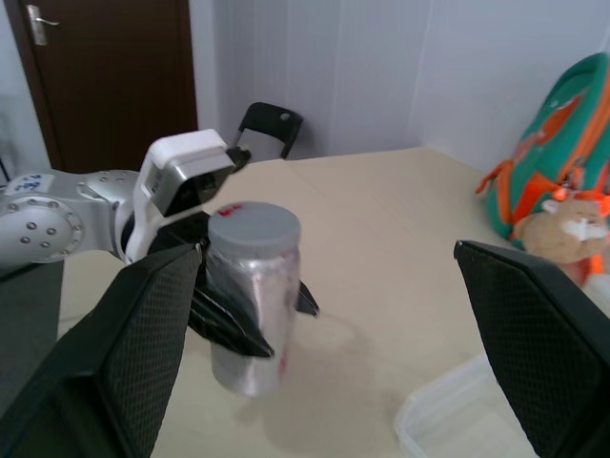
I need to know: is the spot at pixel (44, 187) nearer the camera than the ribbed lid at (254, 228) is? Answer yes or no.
No
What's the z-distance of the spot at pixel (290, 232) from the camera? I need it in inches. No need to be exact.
7in or so.
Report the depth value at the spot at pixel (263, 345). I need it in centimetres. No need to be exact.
18cm from the camera.
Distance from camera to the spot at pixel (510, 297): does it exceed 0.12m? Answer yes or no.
No
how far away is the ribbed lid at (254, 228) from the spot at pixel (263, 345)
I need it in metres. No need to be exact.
That's roughly 0.06m.
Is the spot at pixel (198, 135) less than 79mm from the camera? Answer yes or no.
No
